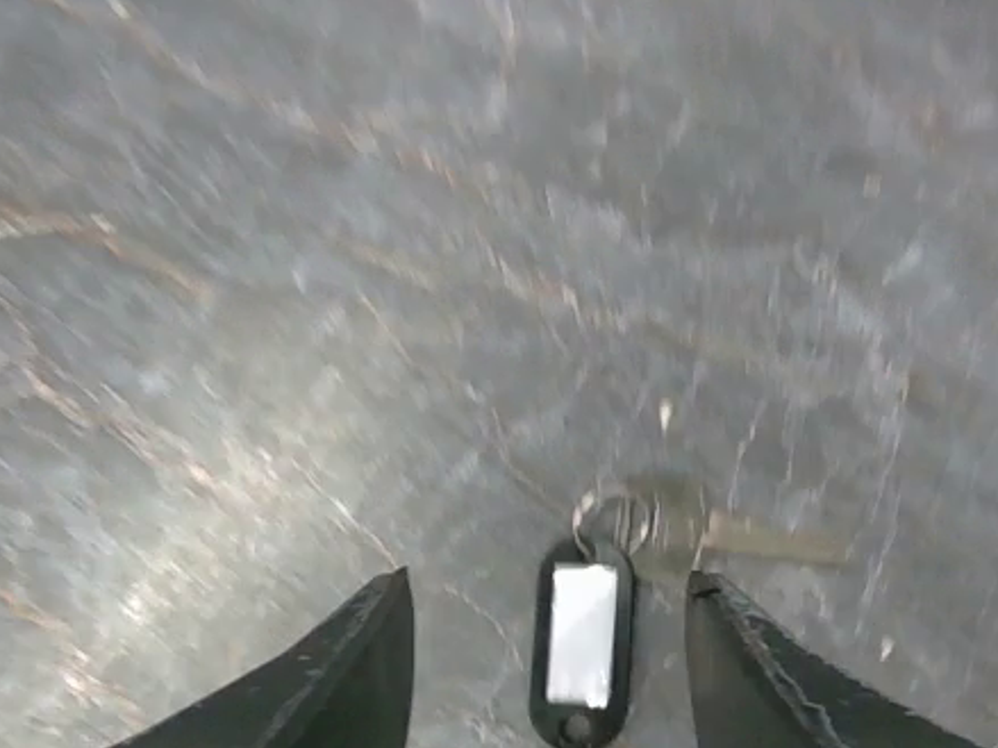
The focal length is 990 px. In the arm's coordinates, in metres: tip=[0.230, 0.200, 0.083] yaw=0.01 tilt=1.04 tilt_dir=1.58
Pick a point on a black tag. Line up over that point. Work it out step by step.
Black tag: pixel (587, 587)
Where the gripper would land: (553, 605)
Gap right in the image ≈ 0.008 m
Gap up in the image ≈ 0.004 m
Image right, in the arm's axes = (cos(yaw), sin(yaw)) = (cos(0.01), sin(0.01)) = (1.000, 0.010)
Image up, in the arm's axes = (-sin(yaw), cos(yaw)) = (-0.010, 1.000)
Move = gap right × image right + gap up × image up = 0.008 × (1.000, 0.010) + 0.004 × (-0.010, 1.000) = (0.008, 0.004) m
Target = tip + move = (0.230, 0.200) + (0.008, 0.004) = (0.238, 0.204) m
Length of the move = √(0.008² + 0.004²) = 0.009 m
Lined up to begin with (within 0.02 m)? 0.009 < 0.02, so yes
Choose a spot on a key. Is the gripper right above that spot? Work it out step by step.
Key: pixel (674, 526)
Where the gripper would land: (553, 605)
Gap right in the image ≈ 0.028 m
Gap up in the image ≈ 0.018 m
Image right, in the arm's axes = (cos(yaw), sin(yaw)) = (cos(0.01), sin(0.01)) = (1.000, 0.010)
Image up, in the arm's axes = (-sin(yaw), cos(yaw)) = (-0.010, 1.000)
Move = gap right × image right + gap up × image up = 0.028 × (1.000, 0.010) + 0.018 × (-0.010, 1.000) = (0.028, 0.018) m
Target = tip + move = (0.230, 0.200) + (0.028, 0.018) = (0.258, 0.218) m
Length of the move = √(0.028² + 0.018²) = 0.033 m
Lined up (within 0.02 m)? 0.033 ≥ 0.02, so no
